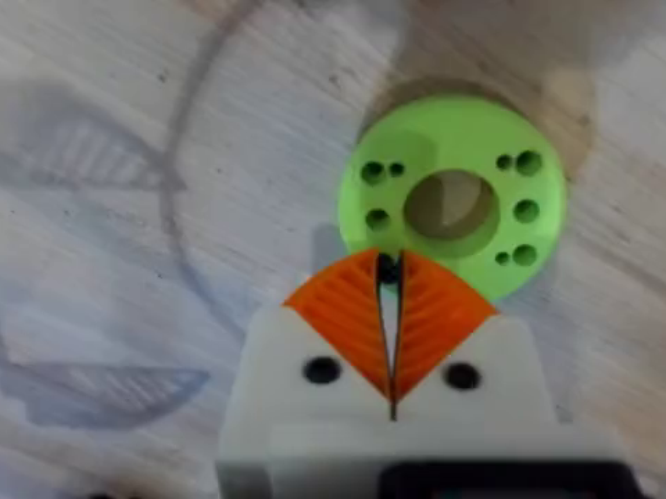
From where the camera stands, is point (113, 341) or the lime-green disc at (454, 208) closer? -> the lime-green disc at (454, 208)
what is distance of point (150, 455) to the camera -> ~29.2 cm
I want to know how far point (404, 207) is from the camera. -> ~21.1 cm
